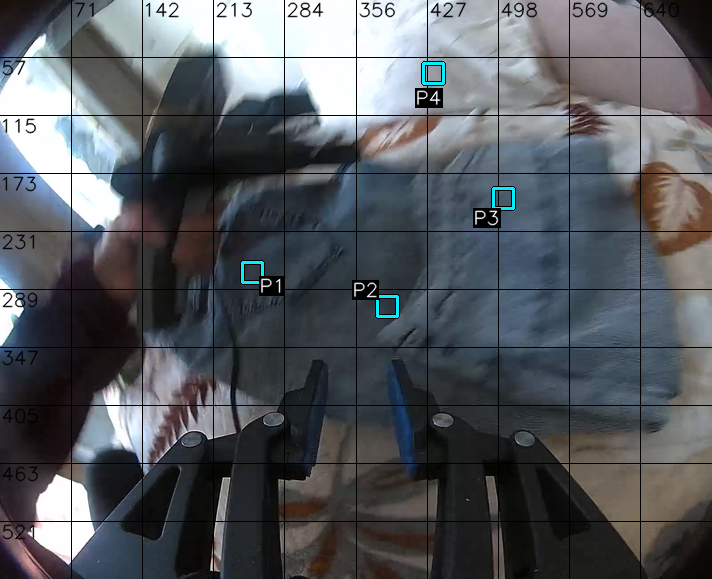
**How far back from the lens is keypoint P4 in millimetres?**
251 mm.

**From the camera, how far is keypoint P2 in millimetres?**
Around 173 mm.

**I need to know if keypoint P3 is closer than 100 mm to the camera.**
No

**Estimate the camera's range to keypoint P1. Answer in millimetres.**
The depth is 223 mm.

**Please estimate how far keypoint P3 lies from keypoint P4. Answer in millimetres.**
The distance is about 228 mm.

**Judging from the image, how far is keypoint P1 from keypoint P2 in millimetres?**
Looks like 122 mm.

